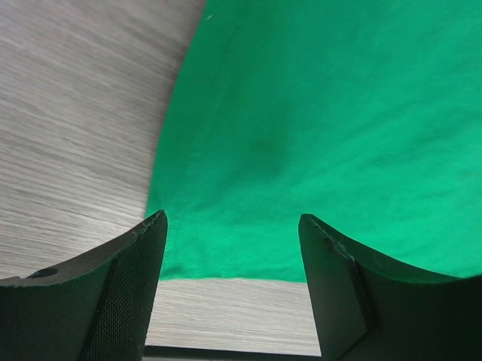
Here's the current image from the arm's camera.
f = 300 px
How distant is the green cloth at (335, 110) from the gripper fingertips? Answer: 72 millimetres in a straight line.
